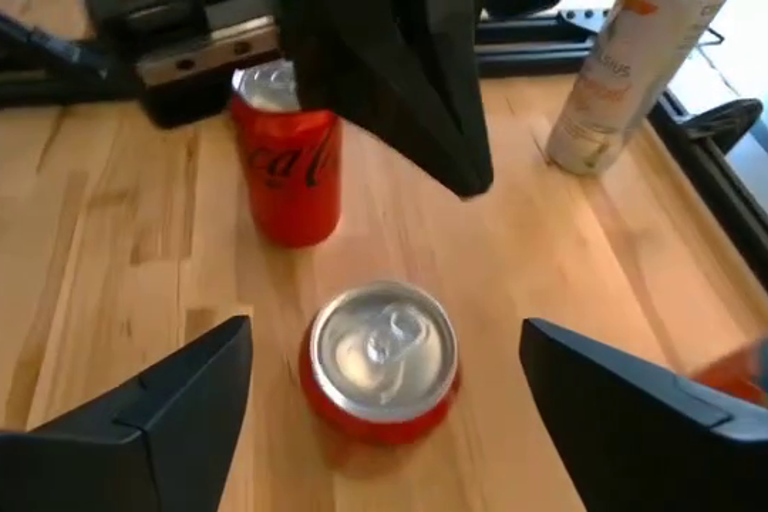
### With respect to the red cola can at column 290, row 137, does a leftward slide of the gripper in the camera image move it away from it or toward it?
toward it

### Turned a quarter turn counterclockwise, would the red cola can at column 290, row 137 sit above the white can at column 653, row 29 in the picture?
no

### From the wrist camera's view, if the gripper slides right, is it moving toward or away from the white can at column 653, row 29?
toward

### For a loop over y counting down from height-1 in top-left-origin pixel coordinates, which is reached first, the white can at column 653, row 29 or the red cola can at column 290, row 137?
the red cola can

